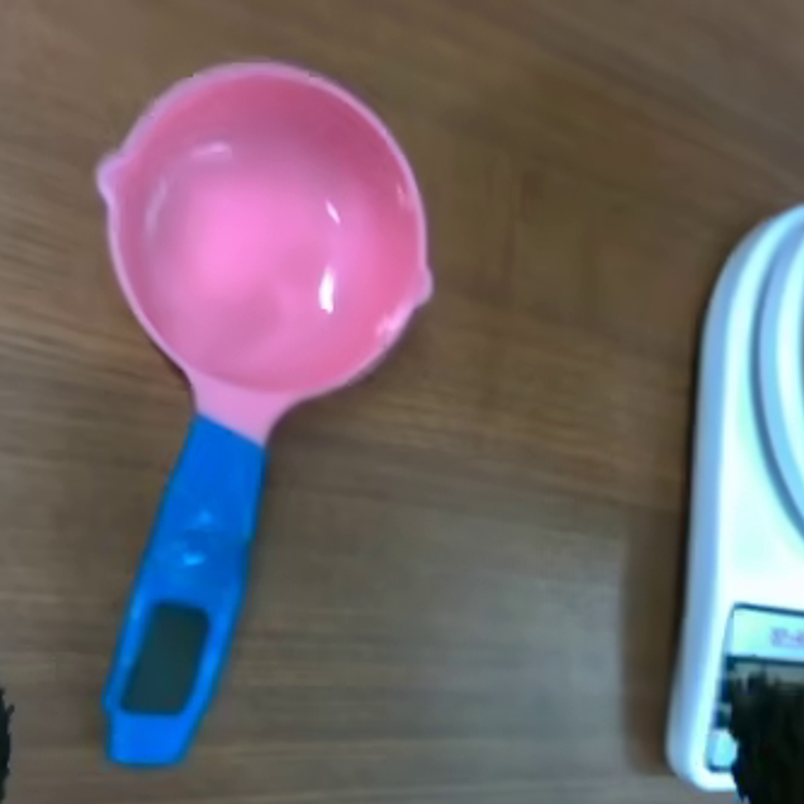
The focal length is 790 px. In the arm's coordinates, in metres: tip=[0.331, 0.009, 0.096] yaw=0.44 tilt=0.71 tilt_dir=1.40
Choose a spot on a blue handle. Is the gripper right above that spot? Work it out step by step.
Blue handle: pixel (189, 592)
Spot straight below the gripper: (200, 623)
Error right in the image ≈ -0.003 m
Error up in the image ≈ 0.007 m
Image right, in the arm's axes = (cos(yaw), sin(yaw)) = (cos(0.44), sin(0.44)) = (0.905, 0.426)
Image up, in the arm's axes = (-sin(yaw), cos(yaw)) = (-0.426, 0.905)
Move = error right × image right + error up × image up = -0.003 × (0.905, 0.426) + 0.007 × (-0.426, 0.905) = (-0.006, 0.005) m
New position = tip + move = (0.331, 0.009) + (-0.006, 0.005) = (0.325, 0.014) m
Length of the move = √((-0.006)² + 0.005²) = 0.008 m
Lined up (within 0.02 m)? 0.008 < 0.02, so yes
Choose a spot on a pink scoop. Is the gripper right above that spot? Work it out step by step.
Pink scoop: pixel (261, 230)
Spot straight below the gripper: (200, 623)
Error right in the image ≈ 0.014 m
Error up in the image ≈ 0.098 m
Image right, in the arm's axes = (cos(yaw), sin(yaw)) = (cos(0.44), sin(0.44)) = (0.905, 0.426)
Image up, in the arm's axes = (-sin(yaw), cos(yaw)) = (-0.426, 0.905)
Move = error right × image right + error up × image up = 0.014 × (0.905, 0.426) + 0.098 × (-0.426, 0.905) = (-0.029, 0.095) m
New position = tip + move = (0.331, 0.009) + (-0.029, 0.095) = (0.302, 0.104) m
Length of the move = √((-0.029)² + 0.095²) = 0.099 m
Lined up (within 0.02 m)? 0.099 ≥ 0.02, so no
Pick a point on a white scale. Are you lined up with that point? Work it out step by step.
White scale: pixel (795, 653)
Spot straight below the gripper: (200, 623)
Error right in the image ≈ 0.205 m
Error up in the image ≈ -0.020 m
Image right, in the arm's axes = (cos(yaw), sin(yaw)) = (cos(0.44), sin(0.44)) = (0.905, 0.426)
Image up, in the arm's axes = (-sin(yaw), cos(yaw)) = (-0.426, 0.905)
Move = error right × image right + error up × image up = 0.205 × (0.905, 0.426) + (-0.020) × (-0.426, 0.905) = (0.194, 0.069) m
New position = tip + move = (0.331, 0.009) + (0.194, 0.069) = (0.525, 0.078) m
Length of the move = √(0.194² + 0.069²) = 0.206 m
Lined up (within 0.02 m)? 0.206 ≥ 0.02, so no
